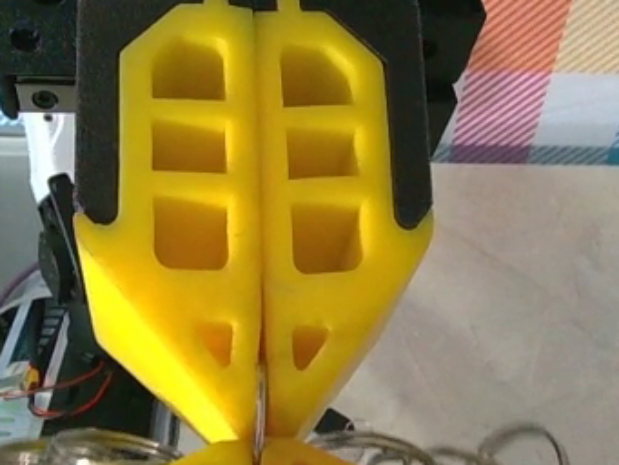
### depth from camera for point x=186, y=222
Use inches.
3.8 in

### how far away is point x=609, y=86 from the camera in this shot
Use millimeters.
763 mm

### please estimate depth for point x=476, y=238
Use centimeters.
64.1 cm

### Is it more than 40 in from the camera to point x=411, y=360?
no

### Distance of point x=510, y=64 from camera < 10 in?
no

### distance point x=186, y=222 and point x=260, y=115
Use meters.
0.018 m

